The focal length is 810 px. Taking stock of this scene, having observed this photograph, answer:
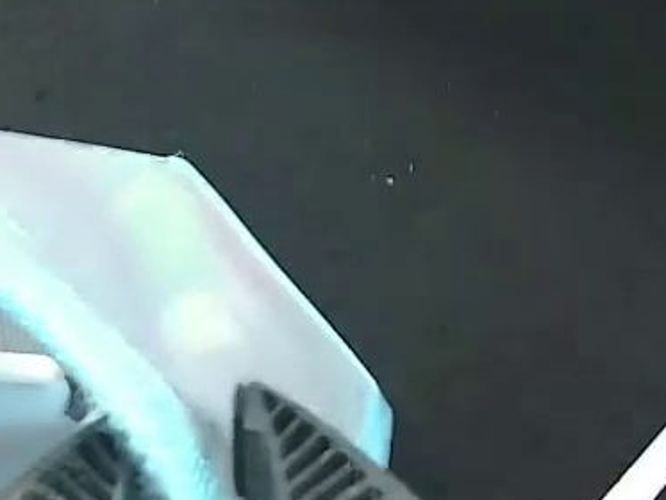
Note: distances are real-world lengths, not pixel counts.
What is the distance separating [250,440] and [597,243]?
288mm

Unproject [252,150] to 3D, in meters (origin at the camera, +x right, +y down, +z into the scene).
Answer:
(-0.037, -0.046, 0.376)

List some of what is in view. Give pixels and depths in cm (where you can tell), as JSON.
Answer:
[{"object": "pouch", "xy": [141, 263]}, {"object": "loose white pen", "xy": [640, 484], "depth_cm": 33.7}]

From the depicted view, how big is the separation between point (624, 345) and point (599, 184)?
7.7cm

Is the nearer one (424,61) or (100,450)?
(100,450)

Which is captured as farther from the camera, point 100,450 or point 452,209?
point 452,209

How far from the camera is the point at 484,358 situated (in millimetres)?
353

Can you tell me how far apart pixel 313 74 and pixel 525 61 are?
0.105 meters

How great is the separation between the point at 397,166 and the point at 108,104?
0.138 metres

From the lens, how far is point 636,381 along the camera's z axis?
0.356 meters

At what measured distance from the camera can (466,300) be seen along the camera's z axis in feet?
1.190

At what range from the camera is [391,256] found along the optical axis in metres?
0.367

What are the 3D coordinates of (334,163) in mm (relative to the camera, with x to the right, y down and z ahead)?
(1, -40, 379)

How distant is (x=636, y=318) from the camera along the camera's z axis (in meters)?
0.368

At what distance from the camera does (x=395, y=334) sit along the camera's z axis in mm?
354

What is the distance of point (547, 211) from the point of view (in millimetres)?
383

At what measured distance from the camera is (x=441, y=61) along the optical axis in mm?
405
